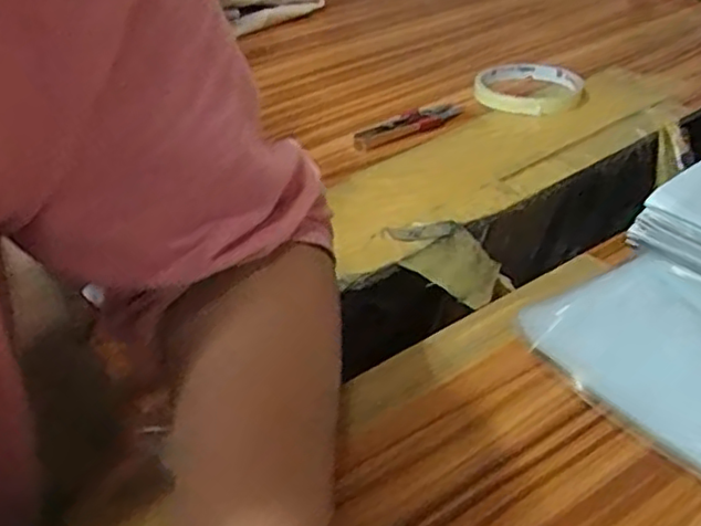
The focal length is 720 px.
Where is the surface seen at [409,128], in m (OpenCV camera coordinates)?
(0.045, -0.102, 0.551)

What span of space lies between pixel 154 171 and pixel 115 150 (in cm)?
1.6

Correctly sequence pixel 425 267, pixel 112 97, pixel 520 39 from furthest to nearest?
pixel 520 39 → pixel 425 267 → pixel 112 97

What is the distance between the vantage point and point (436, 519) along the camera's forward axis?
27.0 cm

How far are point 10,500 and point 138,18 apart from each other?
0.609ft

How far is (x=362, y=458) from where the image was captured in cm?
29.5

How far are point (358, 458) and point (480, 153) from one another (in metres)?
0.28

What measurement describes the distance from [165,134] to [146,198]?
0.02 metres

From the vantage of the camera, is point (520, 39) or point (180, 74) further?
point (520, 39)

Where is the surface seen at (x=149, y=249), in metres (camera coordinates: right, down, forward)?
(-0.067, -0.005, 0.240)

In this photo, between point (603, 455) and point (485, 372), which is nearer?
point (603, 455)

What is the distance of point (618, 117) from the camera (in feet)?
1.89

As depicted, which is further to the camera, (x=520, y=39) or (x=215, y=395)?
(x=520, y=39)

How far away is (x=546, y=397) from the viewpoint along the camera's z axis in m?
0.32

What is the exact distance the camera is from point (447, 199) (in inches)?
18.65

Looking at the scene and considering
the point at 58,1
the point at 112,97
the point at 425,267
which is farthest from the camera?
the point at 425,267

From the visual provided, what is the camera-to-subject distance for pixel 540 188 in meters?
0.47

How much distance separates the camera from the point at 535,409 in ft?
1.02

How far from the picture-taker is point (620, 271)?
0.39 metres

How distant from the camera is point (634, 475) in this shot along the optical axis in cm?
28.0

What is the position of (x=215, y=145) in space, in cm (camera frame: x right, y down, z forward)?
(-4.4, -3.9, 23.8)

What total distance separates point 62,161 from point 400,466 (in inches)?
6.85

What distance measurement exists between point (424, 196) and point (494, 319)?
141 mm
